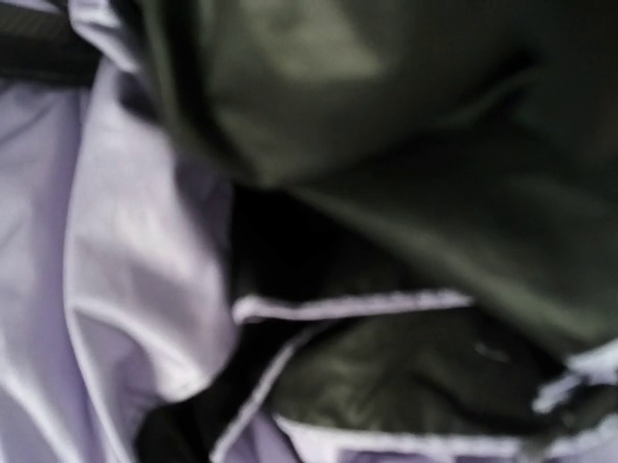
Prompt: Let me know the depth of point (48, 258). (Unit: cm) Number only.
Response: 7.6

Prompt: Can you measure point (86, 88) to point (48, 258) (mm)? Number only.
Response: 34

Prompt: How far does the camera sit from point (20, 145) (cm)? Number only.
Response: 8.0

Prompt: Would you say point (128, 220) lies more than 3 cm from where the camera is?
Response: yep

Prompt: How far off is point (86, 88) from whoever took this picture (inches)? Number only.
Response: 3.4

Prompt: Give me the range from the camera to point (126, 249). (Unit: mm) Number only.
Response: 69

